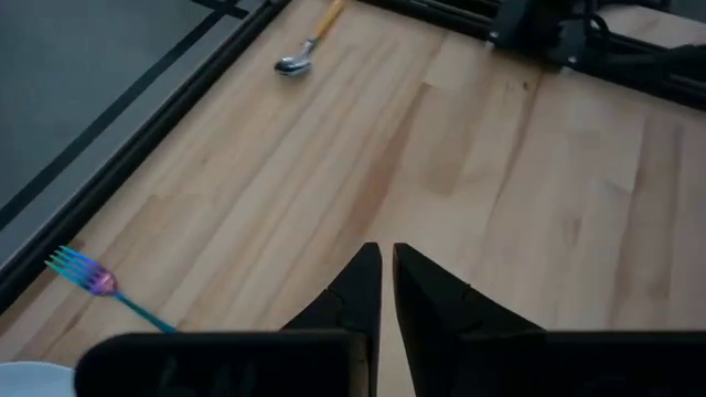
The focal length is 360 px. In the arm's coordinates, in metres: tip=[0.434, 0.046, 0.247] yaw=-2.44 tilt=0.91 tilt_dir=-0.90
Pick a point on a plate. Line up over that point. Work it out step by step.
Plate: pixel (30, 379)
Where the gripper would land: (358, 370)
Gap right in the picture ≈ -0.272 m
Gap up in the picture ≈ -0.011 m
Picture right, in the arm's axes = (cos(yaw), sin(yaw)) = (cos(-2.44), sin(-2.44)) = (-0.764, -0.645)
Picture up, in the arm's axes = (-sin(yaw), cos(yaw)) = (0.645, -0.764)
Move = gap right × picture right + gap up × picture up = -0.272 × (-0.764, -0.645) + (-0.011) × (0.645, -0.764) = (0.201, 0.184) m
Target = tip + move = (0.434, 0.046) + (0.201, 0.184) = (0.635, 0.230) m
Distance to move = √(0.201² + 0.184²) = 0.273 m
Lined up already (within 0.02 m)? 0.273 ≥ 0.02, so no
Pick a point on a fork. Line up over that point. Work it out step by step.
Fork: pixel (82, 269)
Where the gripper would land: (358, 370)
Gap right in the picture ≈ -0.276 m
Gap up in the picture ≈ 0.089 m
Picture right, in the arm's axes = (cos(yaw), sin(yaw)) = (cos(-2.44), sin(-2.44)) = (-0.764, -0.645)
Picture up, in the arm's axes = (-sin(yaw), cos(yaw)) = (0.645, -0.764)
Move = gap right × picture right + gap up × picture up = -0.276 × (-0.764, -0.645) + 0.089 × (0.645, -0.764) = (0.268, 0.110) m
Target = tip + move = (0.434, 0.046) + (0.268, 0.110) = (0.702, 0.156) m
Distance to move = √(0.268² + 0.110²) = 0.290 m
Lined up already (within 0.02 m)? 0.290 ≥ 0.02, so no
